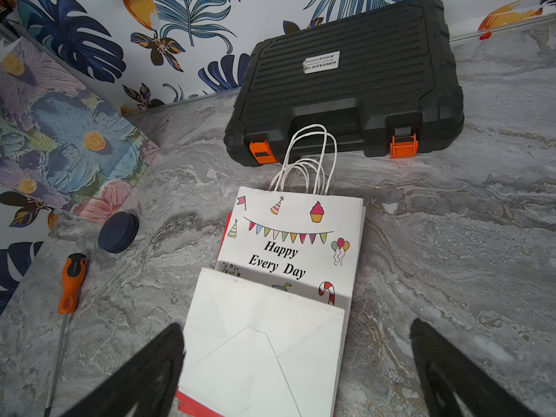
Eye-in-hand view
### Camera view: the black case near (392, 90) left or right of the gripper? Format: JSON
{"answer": "right"}

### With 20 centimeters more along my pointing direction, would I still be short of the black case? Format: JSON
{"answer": true}

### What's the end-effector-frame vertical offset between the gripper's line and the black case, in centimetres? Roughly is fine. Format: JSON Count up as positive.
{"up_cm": 7}

